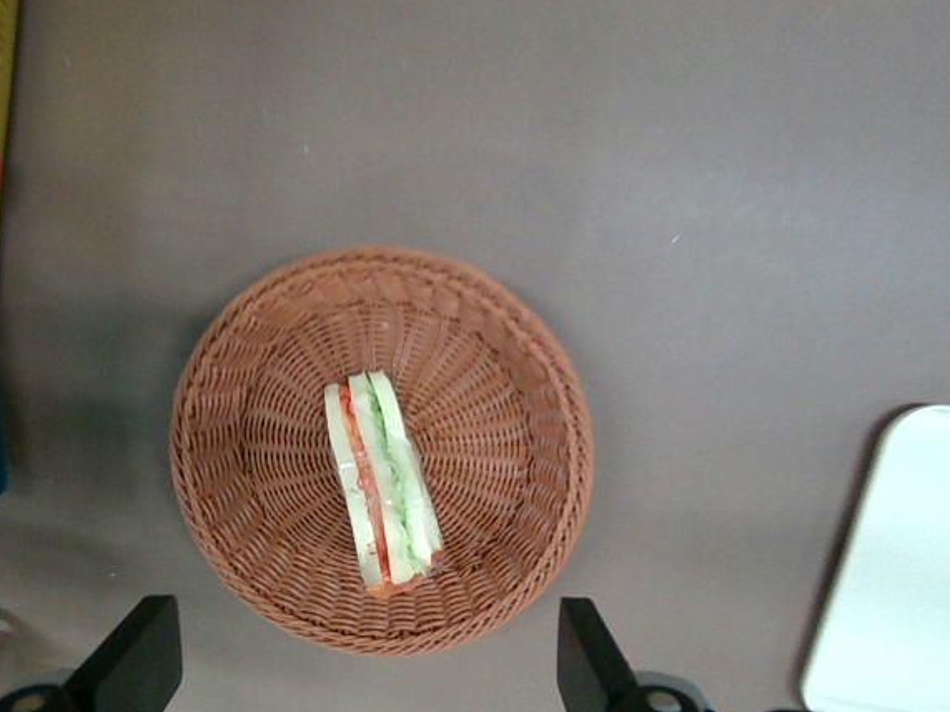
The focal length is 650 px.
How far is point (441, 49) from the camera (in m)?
0.433
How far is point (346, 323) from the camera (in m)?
0.469
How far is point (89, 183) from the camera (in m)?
0.469
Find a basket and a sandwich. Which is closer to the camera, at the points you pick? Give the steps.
Basket: at (489, 391), depth: about 46.8 cm
Sandwich: at (378, 466), depth: about 41.7 cm
Depths: 41.7 < 46.8
Closer: sandwich
